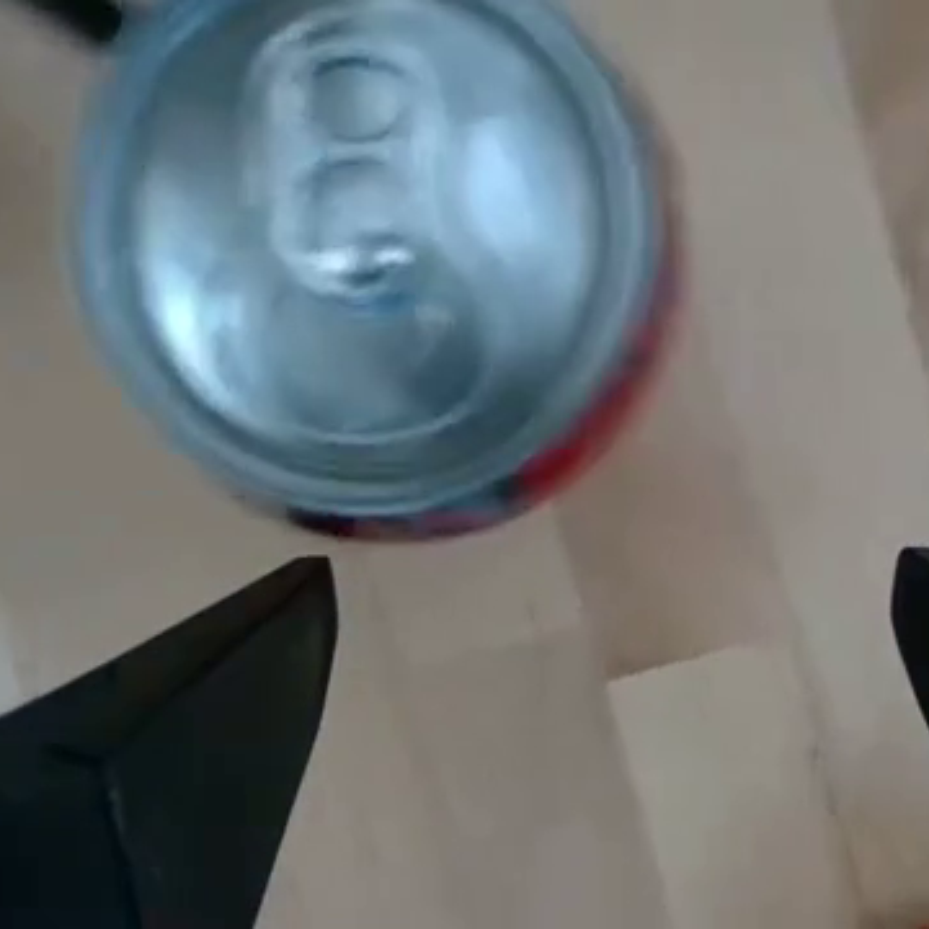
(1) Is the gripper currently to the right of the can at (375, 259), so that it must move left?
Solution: Yes.
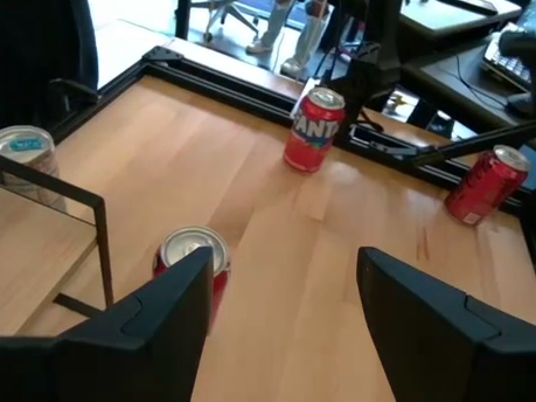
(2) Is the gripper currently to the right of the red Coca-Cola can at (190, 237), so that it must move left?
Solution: Yes.
